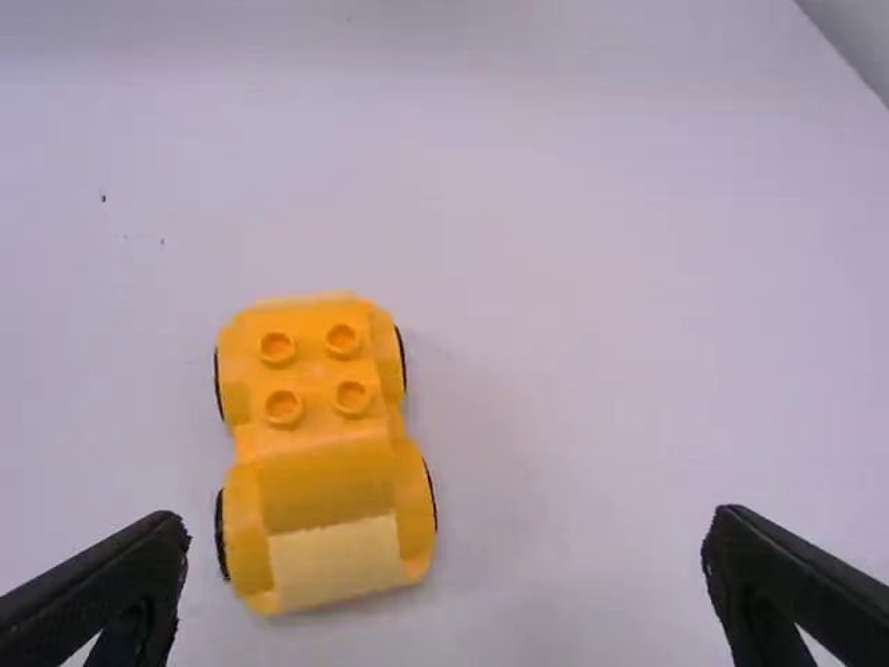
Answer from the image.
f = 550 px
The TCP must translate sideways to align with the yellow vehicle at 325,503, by 3.1 centimetres to the left.
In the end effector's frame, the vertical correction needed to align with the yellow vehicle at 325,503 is 2.4 centimetres down.
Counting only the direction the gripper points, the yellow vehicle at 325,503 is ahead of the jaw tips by 3.5 centimetres.
